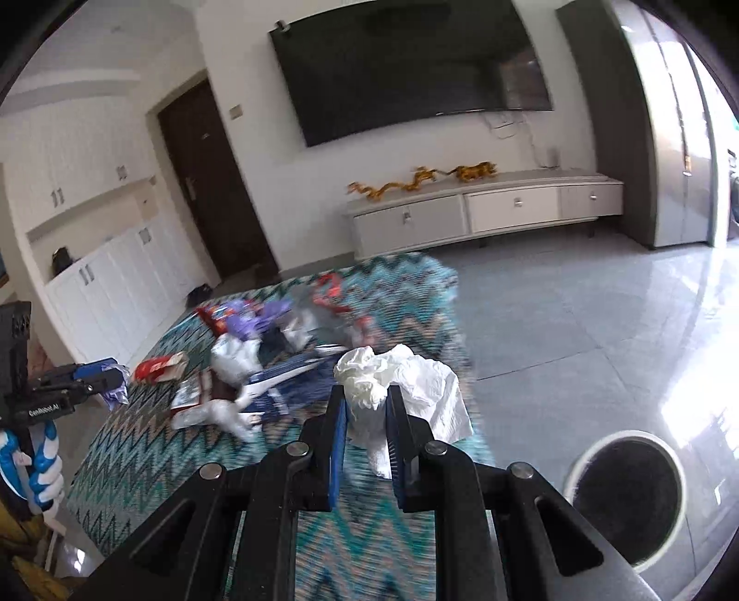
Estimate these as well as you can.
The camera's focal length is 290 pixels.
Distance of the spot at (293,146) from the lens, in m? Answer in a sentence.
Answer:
The camera is separated from the spot at (293,146) by 1.424 m.
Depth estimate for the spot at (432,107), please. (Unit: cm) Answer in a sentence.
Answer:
From the lens, the spot at (432,107) is about 122.6 cm away.
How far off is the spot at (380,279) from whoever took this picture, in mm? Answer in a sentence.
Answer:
The range from the camera to the spot at (380,279) is 473 mm.
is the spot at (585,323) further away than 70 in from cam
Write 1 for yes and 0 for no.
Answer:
0
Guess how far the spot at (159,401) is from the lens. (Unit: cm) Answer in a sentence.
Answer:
From the viewpoint of this photo, the spot at (159,401) is 35.9 cm away.
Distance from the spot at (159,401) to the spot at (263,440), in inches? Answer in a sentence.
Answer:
The 3D distance between the spot at (263,440) and the spot at (159,401) comes to 9.9 in.
